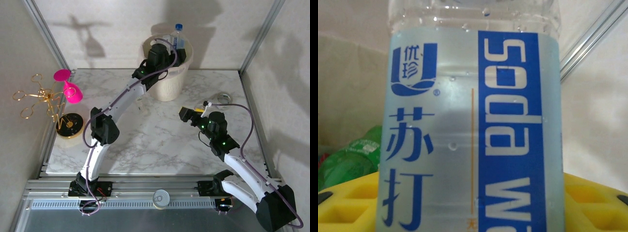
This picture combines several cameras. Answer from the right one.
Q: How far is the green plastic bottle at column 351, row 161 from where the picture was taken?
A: approximately 18.3 centimetres
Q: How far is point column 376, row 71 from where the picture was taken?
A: approximately 23.1 centimetres
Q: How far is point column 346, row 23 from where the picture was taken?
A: approximately 22.4 centimetres
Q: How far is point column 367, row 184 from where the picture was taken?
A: approximately 7.1 centimetres
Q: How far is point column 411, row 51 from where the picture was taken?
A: approximately 6.0 centimetres
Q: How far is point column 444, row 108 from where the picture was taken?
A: approximately 5.7 centimetres
